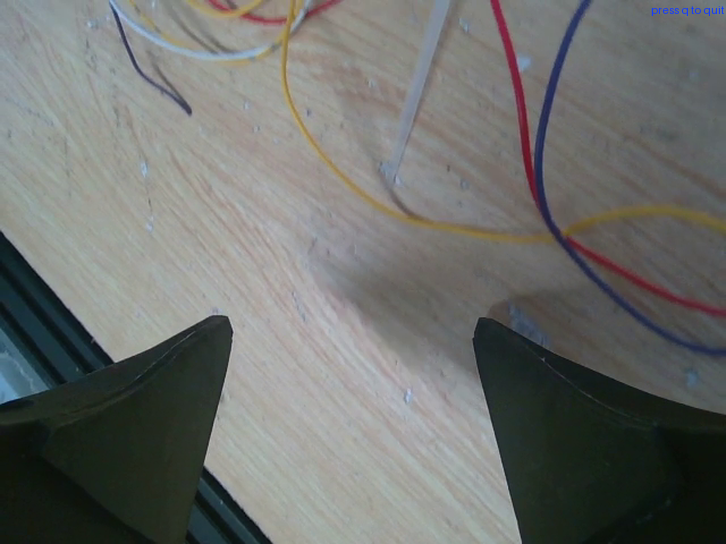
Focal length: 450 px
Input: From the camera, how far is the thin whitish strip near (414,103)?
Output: 15cm
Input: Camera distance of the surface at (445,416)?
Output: 17cm
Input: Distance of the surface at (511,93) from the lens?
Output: 14cm
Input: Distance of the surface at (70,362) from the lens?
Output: 28cm
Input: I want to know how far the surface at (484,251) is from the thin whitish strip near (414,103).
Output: 6cm
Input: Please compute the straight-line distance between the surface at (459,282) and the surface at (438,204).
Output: 3cm
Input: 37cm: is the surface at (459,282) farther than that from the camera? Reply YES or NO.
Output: NO
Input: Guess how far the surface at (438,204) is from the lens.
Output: 16cm
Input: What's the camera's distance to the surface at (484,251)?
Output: 15cm
